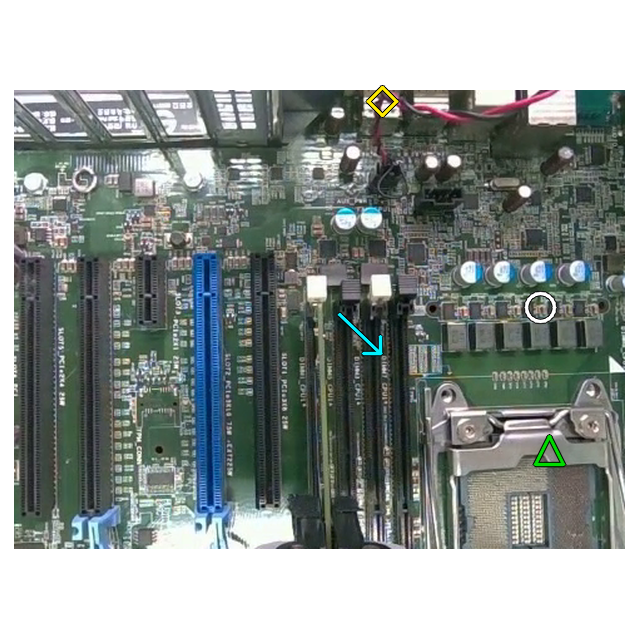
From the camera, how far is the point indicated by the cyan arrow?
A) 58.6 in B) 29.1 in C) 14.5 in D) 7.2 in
D) 7.2 in

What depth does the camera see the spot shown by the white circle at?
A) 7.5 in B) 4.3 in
A) 7.5 in

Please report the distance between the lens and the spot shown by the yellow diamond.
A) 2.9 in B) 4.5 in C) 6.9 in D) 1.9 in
C) 6.9 in

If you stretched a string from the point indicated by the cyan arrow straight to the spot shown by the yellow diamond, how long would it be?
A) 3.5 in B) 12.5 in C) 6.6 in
A) 3.5 in

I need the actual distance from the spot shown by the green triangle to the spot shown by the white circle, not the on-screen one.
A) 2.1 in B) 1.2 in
A) 2.1 in

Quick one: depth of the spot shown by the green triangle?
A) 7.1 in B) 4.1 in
A) 7.1 in

